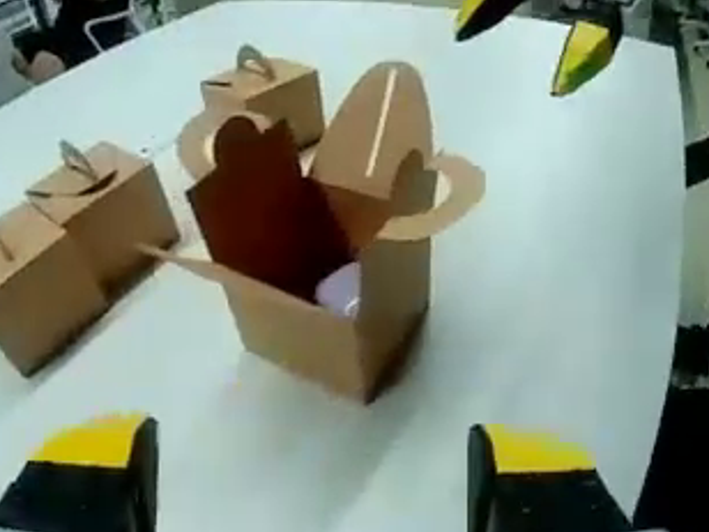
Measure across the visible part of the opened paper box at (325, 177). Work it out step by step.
True span ≈ 20.4 cm
Edge pixels: (246, 344), (379, 66)
Span in pixels = √((379 − 246)² + (344 − 66)²) = 308 px
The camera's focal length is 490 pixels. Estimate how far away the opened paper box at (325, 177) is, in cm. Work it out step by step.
Depth = focal length × true span ÷ span in pixels = 490 × 20.4 ÷ 308 = 32.5 cm
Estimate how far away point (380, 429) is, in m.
0.26
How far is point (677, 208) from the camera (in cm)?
35.7
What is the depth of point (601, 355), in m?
0.27
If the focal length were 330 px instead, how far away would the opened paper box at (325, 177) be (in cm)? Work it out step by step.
Depth = focal length × true span ÷ span in pixels = 330 × 20.4 ÷ 308 = 21.9 cm
